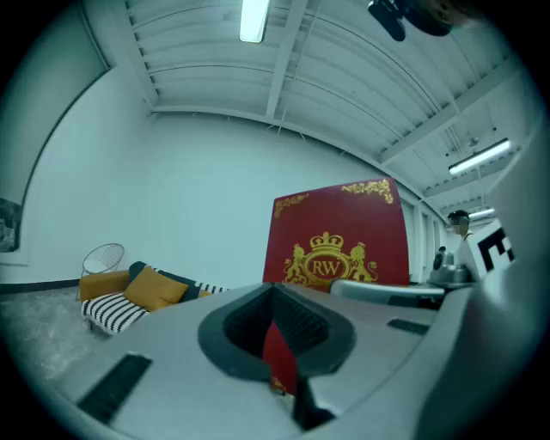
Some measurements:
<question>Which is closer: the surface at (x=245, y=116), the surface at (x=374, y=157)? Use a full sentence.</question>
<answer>Comparing the surface at (x=245, y=116) with the surface at (x=374, y=157), the nearer to the camera is the surface at (x=245, y=116).</answer>
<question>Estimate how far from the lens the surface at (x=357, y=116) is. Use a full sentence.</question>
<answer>The surface at (x=357, y=116) sits 1.24m from the camera.</answer>
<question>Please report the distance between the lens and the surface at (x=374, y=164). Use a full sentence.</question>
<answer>Relative to the camera, the surface at (x=374, y=164) sits at a depth of 1.76m.</answer>
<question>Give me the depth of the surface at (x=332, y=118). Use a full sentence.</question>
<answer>The surface at (x=332, y=118) sits 1.37m from the camera.</answer>
